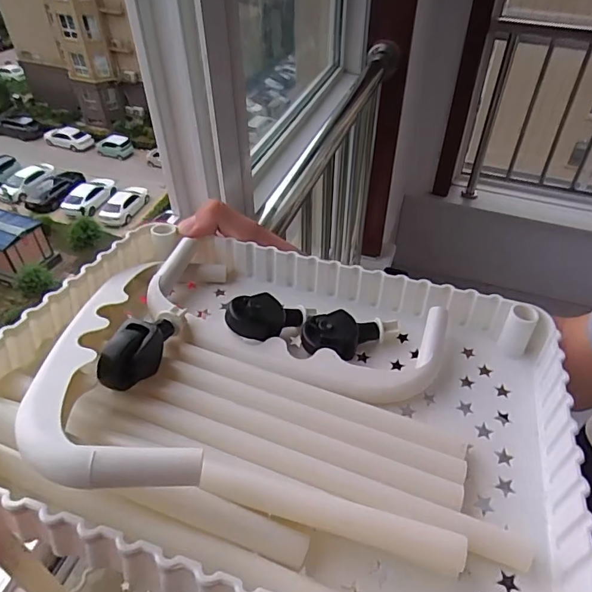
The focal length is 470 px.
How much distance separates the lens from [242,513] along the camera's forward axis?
0.205m

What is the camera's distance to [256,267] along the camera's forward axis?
0.339m

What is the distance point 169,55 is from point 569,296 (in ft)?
6.720

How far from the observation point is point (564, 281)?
6.486ft

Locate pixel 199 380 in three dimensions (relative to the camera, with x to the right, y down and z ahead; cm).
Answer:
(-5.1, 4.4, 25.9)

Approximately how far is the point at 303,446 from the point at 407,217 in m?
1.821

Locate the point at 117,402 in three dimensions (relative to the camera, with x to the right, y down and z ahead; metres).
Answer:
(-0.088, 0.052, 0.245)

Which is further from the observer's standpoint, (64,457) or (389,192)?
(389,192)

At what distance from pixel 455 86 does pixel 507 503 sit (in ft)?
6.387

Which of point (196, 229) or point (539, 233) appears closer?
point (196, 229)

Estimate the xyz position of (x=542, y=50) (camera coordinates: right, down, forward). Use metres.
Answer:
(0.938, -0.933, 1.634)

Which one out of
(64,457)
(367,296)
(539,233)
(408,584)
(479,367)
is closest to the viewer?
(64,457)

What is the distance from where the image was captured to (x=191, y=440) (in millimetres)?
230

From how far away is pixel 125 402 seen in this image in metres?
0.245

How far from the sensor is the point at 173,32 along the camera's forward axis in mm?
478

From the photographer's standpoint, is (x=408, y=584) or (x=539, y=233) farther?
(x=539, y=233)

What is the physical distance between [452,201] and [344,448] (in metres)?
1.916

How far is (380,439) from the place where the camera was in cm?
23.8

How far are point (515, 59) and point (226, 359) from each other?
1.932m

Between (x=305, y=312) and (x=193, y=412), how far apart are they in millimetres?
95

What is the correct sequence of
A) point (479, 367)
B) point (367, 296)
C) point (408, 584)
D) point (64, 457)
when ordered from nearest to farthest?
point (64, 457) < point (408, 584) < point (479, 367) < point (367, 296)

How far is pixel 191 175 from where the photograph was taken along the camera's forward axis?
62.6 cm

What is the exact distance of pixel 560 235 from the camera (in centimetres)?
189.0
